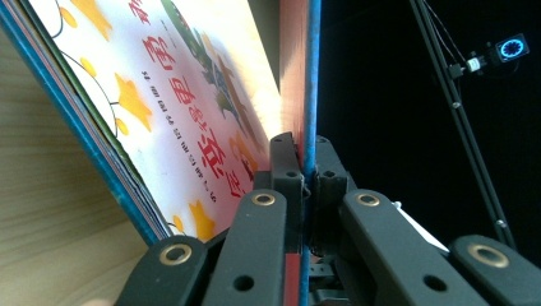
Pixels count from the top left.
Tell me the distance between the spot at pixel (229,60) and the spot at pixel (447,180). Report lengths in m. Answer in JSON.
Answer: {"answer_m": 1.058}
Could you tell me how far apart the spot at pixel (232,14) and the spot at pixel (29,240) really are? Report lengths in m. Answer in JSON.
Answer: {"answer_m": 0.385}
Are the camera and the spot at pixel (29,240) separated by more than 0.06m? Answer in JSON.
Answer: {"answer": true}
Need the camera-distance difference: the spot at pixel (447,180) minus the spot at pixel (232,14). Report lengths in m. Answer in JSON.
Answer: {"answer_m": 0.660}
What's the distance from my viewpoint to the spot at pixel (475,18)? Report lengths in m. Answer in JSON.
Answer: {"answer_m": 1.009}
I want to know how far the spot at pixel (438,149) is from the camera. Report lengths in m. Answer in JSON.
Answer: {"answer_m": 1.066}
What's the depth to the spot at pixel (229,60)? Report lengths in m. Answer in JSON.
Answer: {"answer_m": 0.340}
Roughly how far is the spot at pixel (428,203) from the spot at pixel (475,18) in the actual scene? Report lengths in m. Answer in JSON.
Answer: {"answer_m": 0.715}
